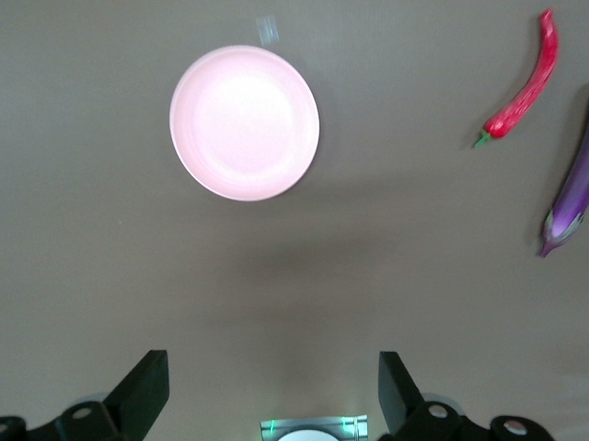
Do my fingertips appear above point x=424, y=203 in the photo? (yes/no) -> No
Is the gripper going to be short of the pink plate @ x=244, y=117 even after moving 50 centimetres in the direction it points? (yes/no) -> No
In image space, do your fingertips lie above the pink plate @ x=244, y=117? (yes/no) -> No
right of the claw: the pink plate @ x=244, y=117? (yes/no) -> No
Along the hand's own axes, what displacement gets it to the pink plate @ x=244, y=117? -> Left 6.1 centimetres / up 17.8 centimetres / forward 33.0 centimetres
